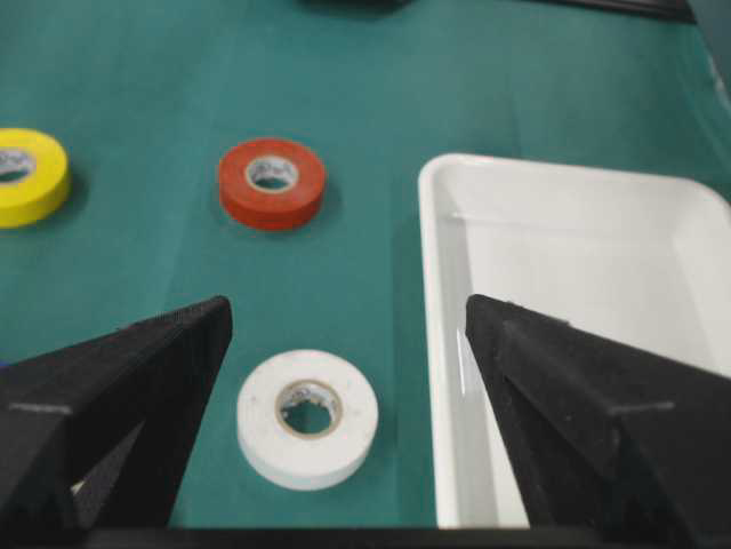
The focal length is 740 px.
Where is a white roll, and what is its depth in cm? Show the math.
Position in the image: (295, 460)
Edge pixels: (307, 350), (307, 490)
Size in pixels = 490 − 350 = 140 px
Physical size ≈ 7.9 cm
Distance from the camera = focal length × physical size / size in pixels = 740 × 7.9 / 140 = 41.8 cm
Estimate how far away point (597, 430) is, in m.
0.09
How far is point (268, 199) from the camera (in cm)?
49.3
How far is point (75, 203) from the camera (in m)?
0.49
